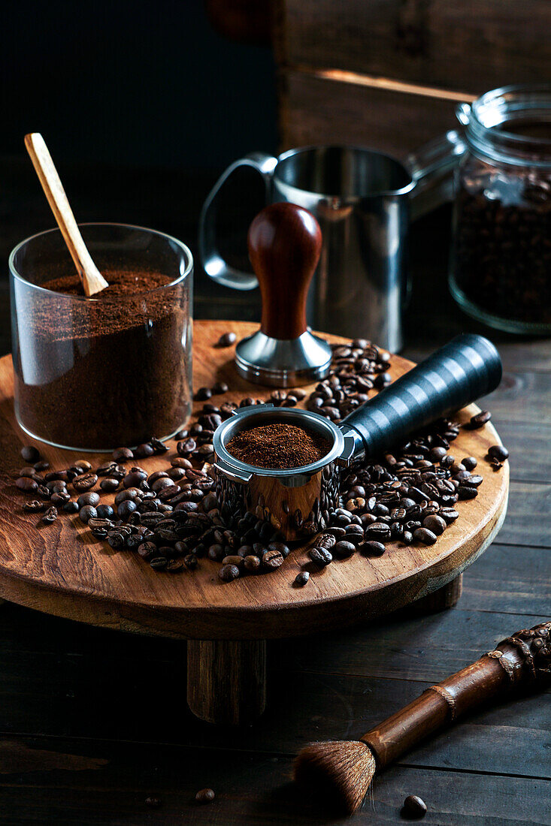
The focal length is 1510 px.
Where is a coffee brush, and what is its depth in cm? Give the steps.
Location: (424, 718)
Endpoints: (310, 787), (550, 641)
Apparent size = √((550 - 310)² + (787 - 641)²) = 281 px
True size ≈ 14.1 cm
Depth = focal length × true size / apparent size = 1510 × 14.1 / 281 = 75.8 cm
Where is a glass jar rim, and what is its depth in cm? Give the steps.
Location: (111, 297)
Endpoints: (8, 264), (192, 261)
Apparent size = √((192 - 8)² + (264 - 261)²) = 184 px
True size ≈ 9.9 cm
Depth = focal length × true size / apparent size = 1510 × 9.9 / 184 = 81.2 cm
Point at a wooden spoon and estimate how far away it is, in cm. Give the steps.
Location: (63, 215)
Endpoints: (31, 134), (96, 290)
Apparent size = √((96 - 31)² + (290 - 134)²) = 169 px
True size ≈ 9.2 cm
Depth = focal length × true size / apparent size = 1510 × 9.2 / 169 = 82.2 cm
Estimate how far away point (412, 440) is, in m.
0.838
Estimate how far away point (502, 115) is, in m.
1.183
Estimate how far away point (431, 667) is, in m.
0.823
